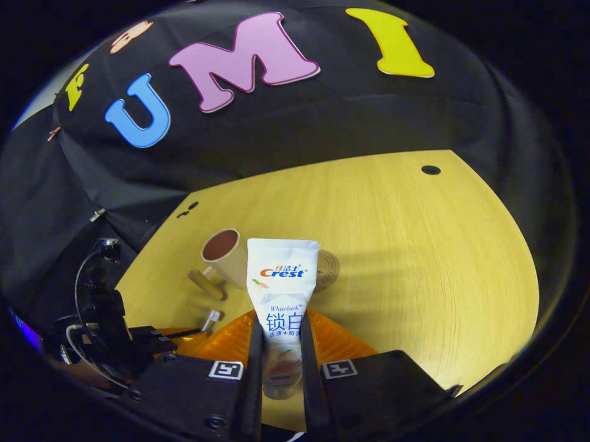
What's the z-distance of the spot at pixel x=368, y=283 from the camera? I'd estimate 258 millimeters.
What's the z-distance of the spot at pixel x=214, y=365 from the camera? I'd estimate 58 millimeters.
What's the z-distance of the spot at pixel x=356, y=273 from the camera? I'd estimate 279 millimeters.
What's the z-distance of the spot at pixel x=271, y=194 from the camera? I'd estimate 561 millimeters.
